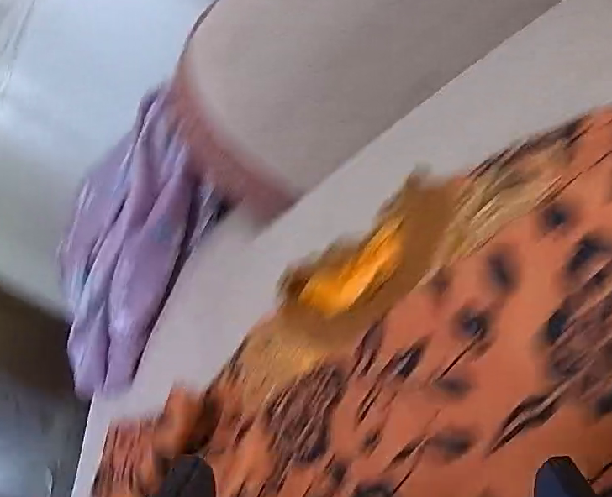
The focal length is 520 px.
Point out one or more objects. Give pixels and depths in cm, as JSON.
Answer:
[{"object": "neckline", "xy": [351, 266], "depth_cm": 35.7}]

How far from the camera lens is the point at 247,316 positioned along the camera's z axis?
1.602ft

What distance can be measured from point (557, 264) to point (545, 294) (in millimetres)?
16

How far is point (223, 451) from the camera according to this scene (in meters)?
0.39

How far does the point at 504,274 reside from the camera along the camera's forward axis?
0.24 m

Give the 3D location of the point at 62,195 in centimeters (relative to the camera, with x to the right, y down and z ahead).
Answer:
(-58.2, -14.0, 114.7)

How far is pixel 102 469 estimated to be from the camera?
65.8 centimetres

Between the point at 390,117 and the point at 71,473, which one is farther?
the point at 71,473

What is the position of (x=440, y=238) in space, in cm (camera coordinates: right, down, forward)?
(7.8, -0.7, 29.4)

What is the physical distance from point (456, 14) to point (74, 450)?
51.27 inches

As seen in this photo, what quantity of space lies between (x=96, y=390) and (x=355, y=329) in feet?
2.13

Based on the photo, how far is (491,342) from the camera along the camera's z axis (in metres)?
0.23

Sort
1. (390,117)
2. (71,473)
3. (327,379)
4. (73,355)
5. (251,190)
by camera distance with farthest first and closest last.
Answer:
(71,473) → (73,355) → (251,190) → (390,117) → (327,379)

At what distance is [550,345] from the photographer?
0.658 feet

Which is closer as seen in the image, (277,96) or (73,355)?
(277,96)

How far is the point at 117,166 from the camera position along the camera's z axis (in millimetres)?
934

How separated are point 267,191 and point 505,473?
1.567 ft

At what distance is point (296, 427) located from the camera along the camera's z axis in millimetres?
322
